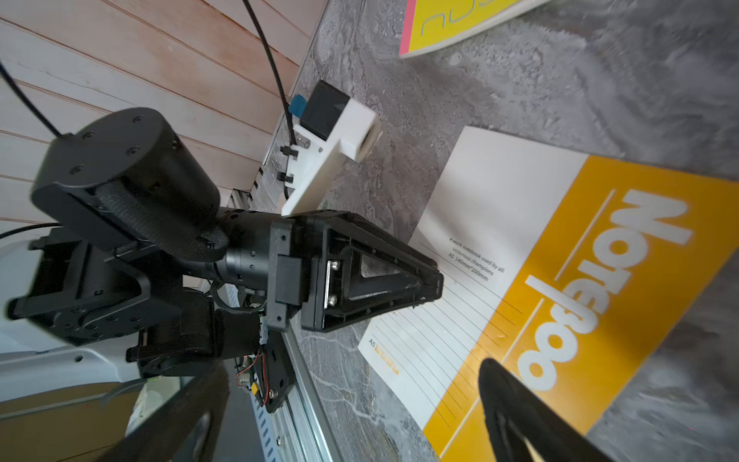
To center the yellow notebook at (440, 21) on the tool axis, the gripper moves 6.8cm right and 13.5cm up.
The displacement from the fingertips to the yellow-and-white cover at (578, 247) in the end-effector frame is 12.4cm right, 1.5cm up and 6.2cm forward.
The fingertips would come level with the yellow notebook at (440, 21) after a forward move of 19.9cm.
